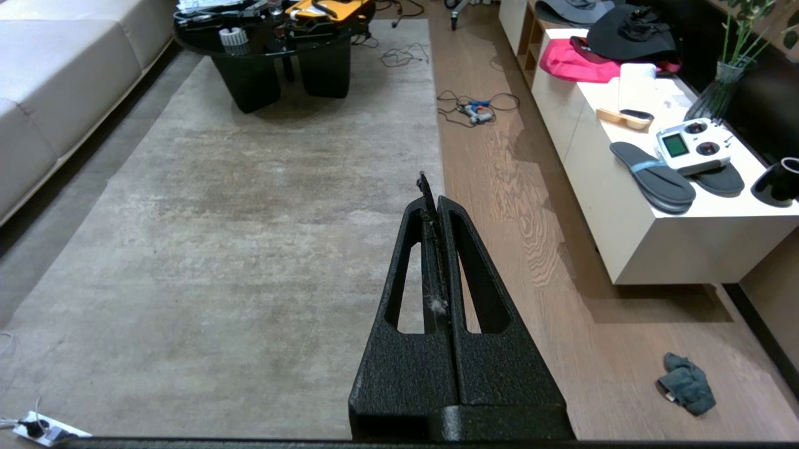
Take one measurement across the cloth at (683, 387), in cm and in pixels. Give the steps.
Real size ≈ 11.6 cm
Edges: (672, 402), (699, 368)
Size in pixels = √((699 − 672)² + (402 − 368)²) = 43 px
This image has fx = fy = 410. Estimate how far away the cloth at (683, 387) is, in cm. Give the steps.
Depth = focal length × real size ÷ size in pixels = 410 × 11.6 ÷ 43 = 110.6 cm
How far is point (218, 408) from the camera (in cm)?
109.9
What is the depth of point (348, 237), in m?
1.49
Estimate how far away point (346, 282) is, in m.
1.36
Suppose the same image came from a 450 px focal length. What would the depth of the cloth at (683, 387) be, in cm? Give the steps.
Depth = focal length × real size ÷ size in pixels = 450 × 11.6 ÷ 43 = 121.4 cm
